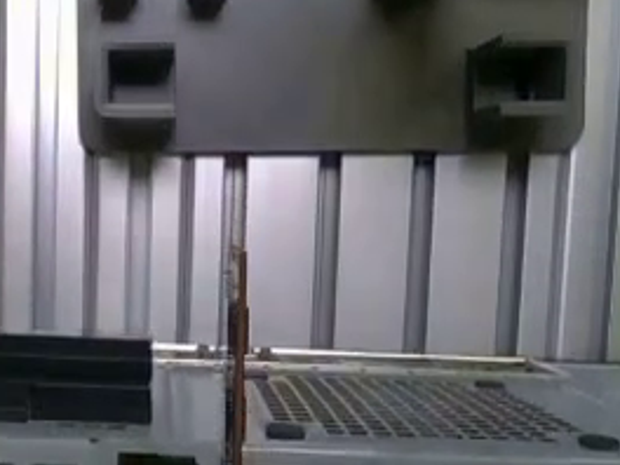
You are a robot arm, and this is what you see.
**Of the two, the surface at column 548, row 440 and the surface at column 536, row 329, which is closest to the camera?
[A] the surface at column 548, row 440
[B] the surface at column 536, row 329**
[A]

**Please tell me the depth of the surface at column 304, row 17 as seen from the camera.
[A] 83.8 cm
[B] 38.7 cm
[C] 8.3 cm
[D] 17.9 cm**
[B]

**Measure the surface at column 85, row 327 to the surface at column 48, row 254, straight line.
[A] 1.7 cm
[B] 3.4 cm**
[B]

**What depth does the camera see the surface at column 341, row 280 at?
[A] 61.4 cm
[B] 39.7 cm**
[B]

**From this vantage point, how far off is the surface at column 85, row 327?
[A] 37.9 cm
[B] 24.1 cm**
[A]

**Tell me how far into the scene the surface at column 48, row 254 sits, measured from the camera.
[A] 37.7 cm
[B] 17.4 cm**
[A]

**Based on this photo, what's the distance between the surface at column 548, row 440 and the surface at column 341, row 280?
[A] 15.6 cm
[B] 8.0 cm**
[A]

